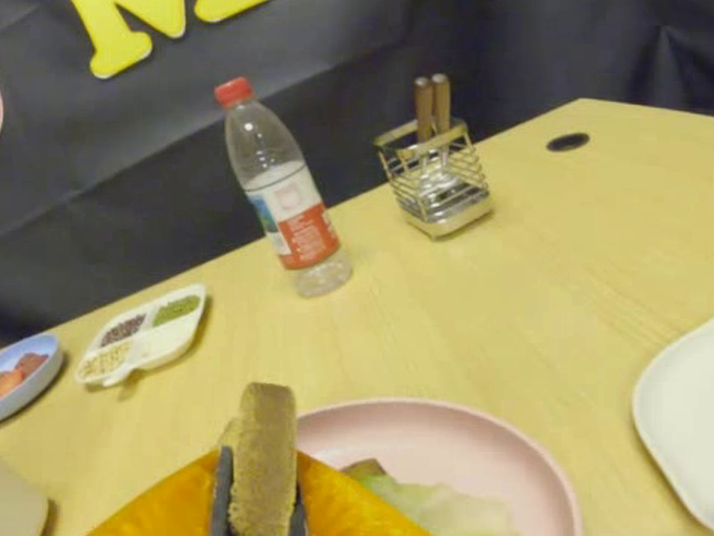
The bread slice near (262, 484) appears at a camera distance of 0.111 m.
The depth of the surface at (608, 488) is 0.168 m.
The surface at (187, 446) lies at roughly 0.306 m from the camera.
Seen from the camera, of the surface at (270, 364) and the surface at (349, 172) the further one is the surface at (349, 172).
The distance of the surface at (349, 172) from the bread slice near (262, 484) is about 0.733 m.
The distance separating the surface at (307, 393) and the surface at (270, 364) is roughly 0.064 m.
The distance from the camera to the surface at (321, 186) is 0.798 m.
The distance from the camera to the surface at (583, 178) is 0.458 m.
